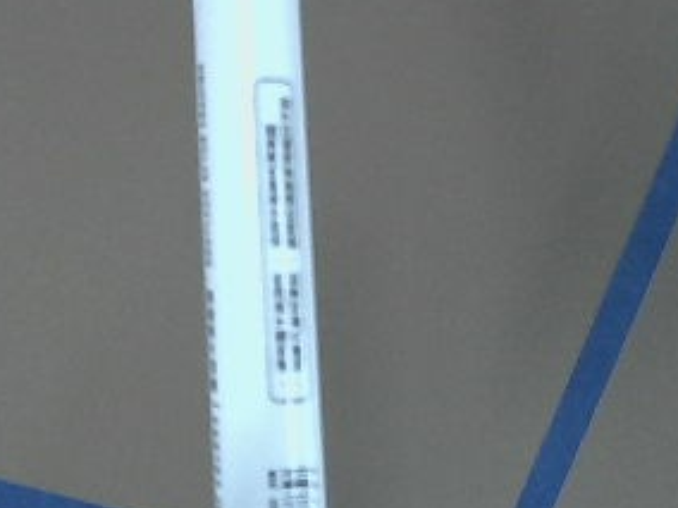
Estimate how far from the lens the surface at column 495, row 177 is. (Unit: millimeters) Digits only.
284
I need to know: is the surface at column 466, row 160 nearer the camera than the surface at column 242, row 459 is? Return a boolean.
False
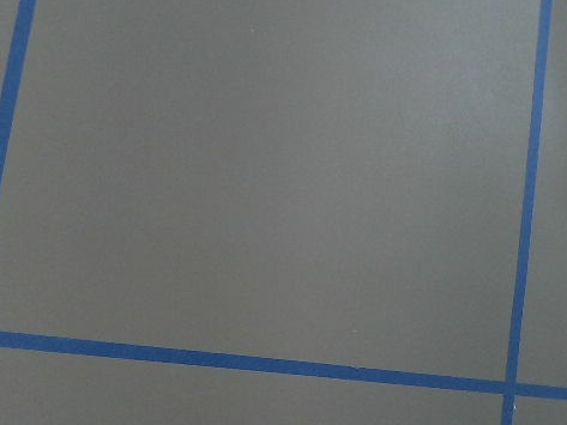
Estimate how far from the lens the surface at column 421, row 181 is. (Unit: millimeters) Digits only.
440
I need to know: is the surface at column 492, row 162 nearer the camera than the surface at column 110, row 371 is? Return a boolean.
False
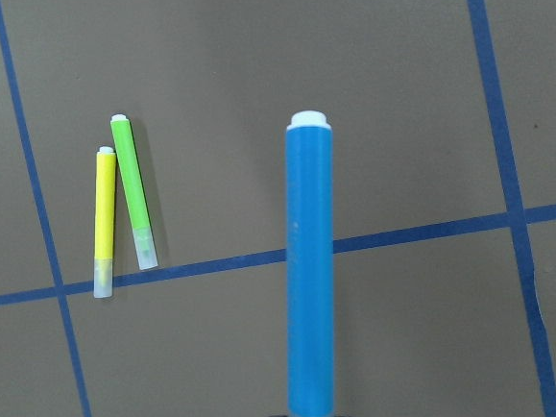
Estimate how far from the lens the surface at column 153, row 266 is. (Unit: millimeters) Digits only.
378
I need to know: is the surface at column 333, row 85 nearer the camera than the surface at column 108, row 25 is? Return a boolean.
True
